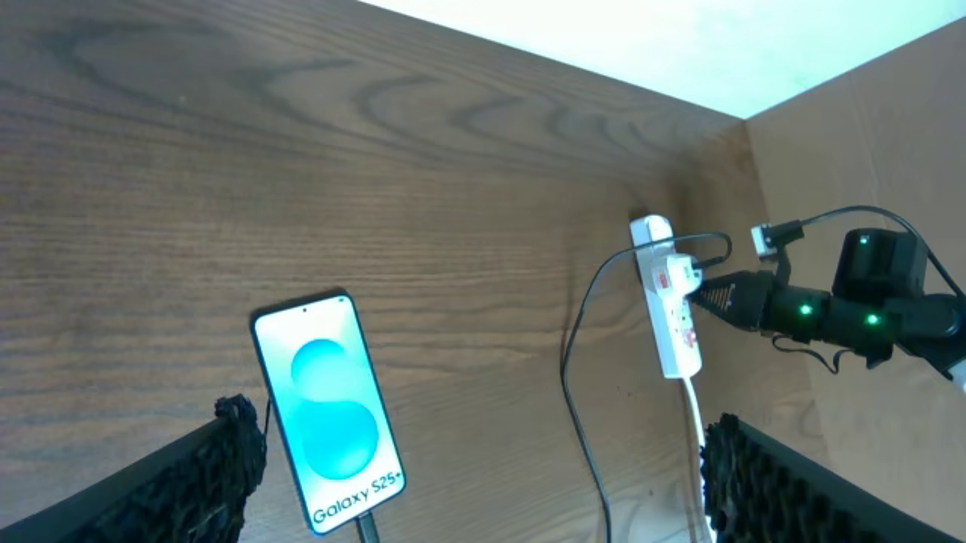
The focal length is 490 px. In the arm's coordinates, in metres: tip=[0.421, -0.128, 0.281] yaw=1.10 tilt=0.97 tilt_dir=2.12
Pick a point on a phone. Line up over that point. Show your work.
Phone: pixel (307, 331)
Where the gripper would land: (213, 433)
Error right in the picture ~ 0.048 m
Error up in the picture ~ 0.071 m
Picture right, in the arm's axes = (cos(yaw), sin(yaw)) = (cos(1.10), sin(1.10)) = (0.454, 0.891)
Picture up, in the arm's axes = (-sin(yaw), cos(yaw)) = (-0.891, 0.454)
Move = error right * picture right + error up * picture up = 0.048 * (0.454, 0.891) + 0.071 * (-0.891, 0.454) = (-0.041, 0.075) m
New position = tip + move = (0.421, -0.128) + (-0.041, 0.075) = (0.380, -0.053) m
Length of the move = sqrt((-0.041)**2 + 0.075**2) = 0.085 m
Lined up to begin with (within 0.02 m)? 0.085 >= 0.02, so no
